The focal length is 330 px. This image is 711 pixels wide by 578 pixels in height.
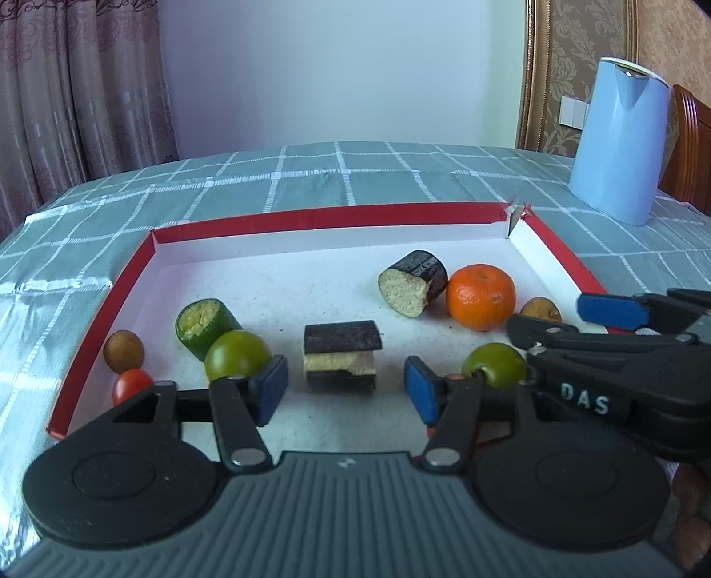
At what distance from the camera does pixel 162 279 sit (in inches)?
9.32

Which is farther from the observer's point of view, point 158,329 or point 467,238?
point 467,238

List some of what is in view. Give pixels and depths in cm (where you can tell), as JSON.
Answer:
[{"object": "red cherry tomato", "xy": [132, 384]}, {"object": "small brown fruit", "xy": [124, 351], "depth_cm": 15.4}, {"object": "cucumber stub", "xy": [205, 324], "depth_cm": 16.2}, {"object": "dark eggplant chunk", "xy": [341, 356], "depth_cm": 14.3}, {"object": "red-rimmed tray", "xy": [310, 217], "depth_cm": 25.5}]

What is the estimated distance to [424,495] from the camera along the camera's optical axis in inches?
1.96

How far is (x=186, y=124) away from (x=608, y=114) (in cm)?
128.7

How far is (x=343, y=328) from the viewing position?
0.15 meters

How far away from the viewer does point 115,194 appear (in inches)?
15.69

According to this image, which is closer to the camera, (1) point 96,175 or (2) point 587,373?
(2) point 587,373

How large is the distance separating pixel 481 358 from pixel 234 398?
114mm

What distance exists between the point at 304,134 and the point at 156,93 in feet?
2.04

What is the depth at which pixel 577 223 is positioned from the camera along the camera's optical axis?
32.4 centimetres

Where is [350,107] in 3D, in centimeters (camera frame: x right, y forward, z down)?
(1.3, 96.6, -56.0)

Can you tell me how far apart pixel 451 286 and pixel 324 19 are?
102.2 cm

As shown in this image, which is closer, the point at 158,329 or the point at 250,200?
the point at 158,329

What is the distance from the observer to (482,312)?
0.592 feet

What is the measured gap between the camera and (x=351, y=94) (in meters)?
0.94

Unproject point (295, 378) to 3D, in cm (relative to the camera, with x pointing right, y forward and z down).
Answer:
(-2.7, 17.0, 5.2)

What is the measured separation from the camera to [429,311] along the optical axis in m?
0.21
